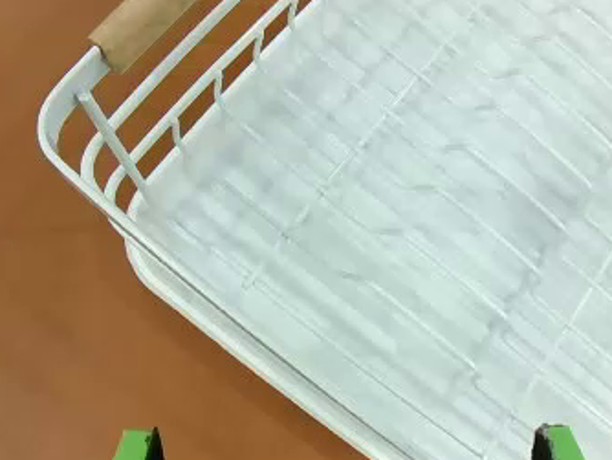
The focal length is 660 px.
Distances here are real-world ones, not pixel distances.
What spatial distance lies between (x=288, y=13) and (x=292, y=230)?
10.7 cm

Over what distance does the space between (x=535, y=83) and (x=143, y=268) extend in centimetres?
21.7

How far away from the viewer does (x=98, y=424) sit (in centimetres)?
28.5

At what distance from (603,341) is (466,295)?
0.079 meters

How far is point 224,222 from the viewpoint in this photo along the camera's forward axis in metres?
0.302

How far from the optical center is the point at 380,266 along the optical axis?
0.306m

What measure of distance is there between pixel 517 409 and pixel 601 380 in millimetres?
49

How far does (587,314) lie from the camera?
0.311 metres

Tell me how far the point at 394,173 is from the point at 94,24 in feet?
0.554

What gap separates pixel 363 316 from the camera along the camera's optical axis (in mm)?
302

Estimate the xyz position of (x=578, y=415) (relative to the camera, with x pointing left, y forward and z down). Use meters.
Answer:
(-0.134, 0.301, 0.092)

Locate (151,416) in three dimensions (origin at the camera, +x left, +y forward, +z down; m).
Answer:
(0.072, 0.288, 0.084)

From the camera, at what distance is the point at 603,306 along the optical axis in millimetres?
313

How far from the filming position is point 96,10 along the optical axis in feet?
1.035

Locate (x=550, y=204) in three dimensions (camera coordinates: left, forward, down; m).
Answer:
(-0.123, 0.318, -0.014)

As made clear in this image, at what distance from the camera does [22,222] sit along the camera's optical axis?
0.972 ft

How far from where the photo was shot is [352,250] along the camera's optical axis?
305mm

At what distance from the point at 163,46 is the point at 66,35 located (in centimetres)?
5.2
